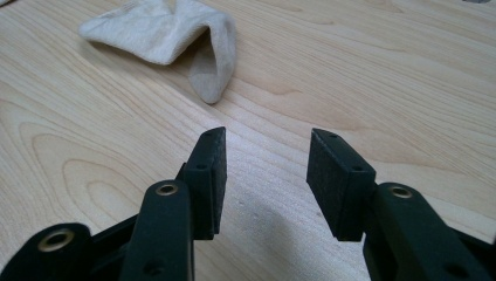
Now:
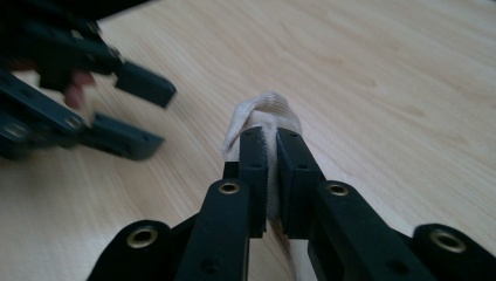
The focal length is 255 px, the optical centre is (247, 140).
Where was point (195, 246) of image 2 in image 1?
on the gripper
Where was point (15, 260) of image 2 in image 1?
out of view
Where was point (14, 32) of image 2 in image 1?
moved
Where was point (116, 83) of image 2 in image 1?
moved
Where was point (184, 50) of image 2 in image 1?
out of view
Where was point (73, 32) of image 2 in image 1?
moved
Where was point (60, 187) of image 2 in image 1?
out of view
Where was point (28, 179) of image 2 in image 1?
out of view
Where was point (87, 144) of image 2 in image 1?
moved
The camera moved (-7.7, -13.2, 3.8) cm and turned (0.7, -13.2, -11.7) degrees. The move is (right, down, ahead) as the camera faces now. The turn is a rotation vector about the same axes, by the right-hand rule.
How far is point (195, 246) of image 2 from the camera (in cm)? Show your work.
Match in image 1: it moves with the camera, so can't triangulate
Depth ≈ 5.2 cm
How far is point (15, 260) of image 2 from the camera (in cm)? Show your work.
Match in image 1: out of view, so can't triangulate
Depth ≈ 16.6 cm
